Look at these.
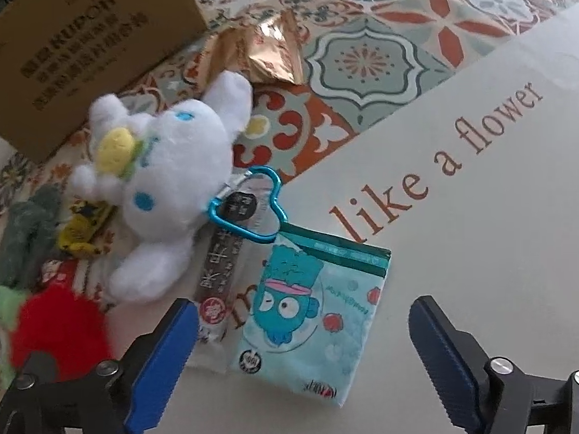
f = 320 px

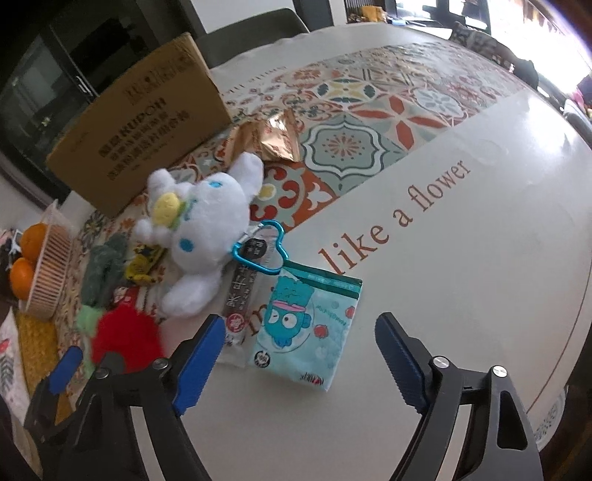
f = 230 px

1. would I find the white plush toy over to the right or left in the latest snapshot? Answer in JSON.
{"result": "left"}
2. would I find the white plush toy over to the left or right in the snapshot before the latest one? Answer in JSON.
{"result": "left"}
